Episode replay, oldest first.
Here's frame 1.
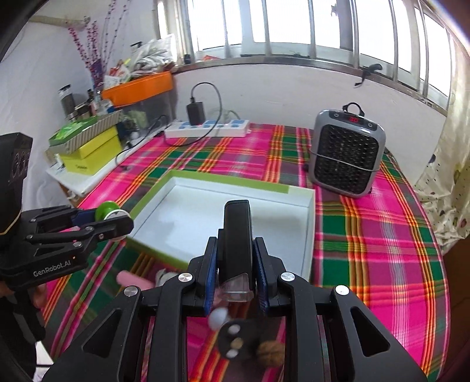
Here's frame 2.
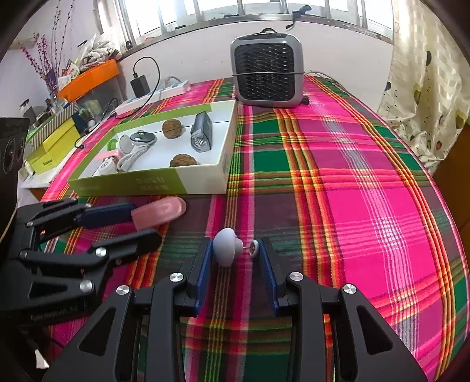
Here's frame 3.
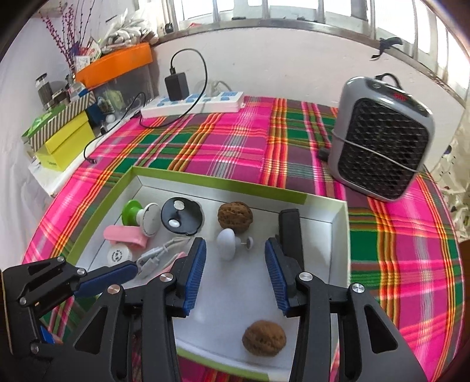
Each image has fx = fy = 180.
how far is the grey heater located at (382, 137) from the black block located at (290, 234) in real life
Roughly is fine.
Just about 132 millimeters.
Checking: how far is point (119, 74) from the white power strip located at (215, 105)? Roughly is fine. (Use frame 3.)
Best guess: 307 millimeters.
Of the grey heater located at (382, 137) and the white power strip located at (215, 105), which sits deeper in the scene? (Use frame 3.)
the white power strip
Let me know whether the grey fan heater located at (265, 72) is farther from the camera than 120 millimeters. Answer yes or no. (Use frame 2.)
Yes.
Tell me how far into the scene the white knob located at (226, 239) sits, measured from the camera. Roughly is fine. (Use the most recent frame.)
That's 138 millimeters.
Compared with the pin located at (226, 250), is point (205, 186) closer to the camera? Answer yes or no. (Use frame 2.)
No.
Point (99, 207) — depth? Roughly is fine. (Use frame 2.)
Maybe 124 millimeters.
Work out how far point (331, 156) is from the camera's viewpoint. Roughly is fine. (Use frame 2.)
It's 178 millimeters away.
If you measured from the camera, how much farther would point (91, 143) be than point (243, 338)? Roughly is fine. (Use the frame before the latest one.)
Roughly 260 millimeters.
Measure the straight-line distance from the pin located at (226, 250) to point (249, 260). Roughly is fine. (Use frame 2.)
They're about 27 millimeters apart.
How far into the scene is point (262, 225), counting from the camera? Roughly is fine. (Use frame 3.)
169 millimeters from the camera.
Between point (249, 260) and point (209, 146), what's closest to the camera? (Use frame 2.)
Point (249, 260) sits closer.
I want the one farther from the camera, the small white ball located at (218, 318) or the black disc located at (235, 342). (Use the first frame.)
Probably the small white ball.
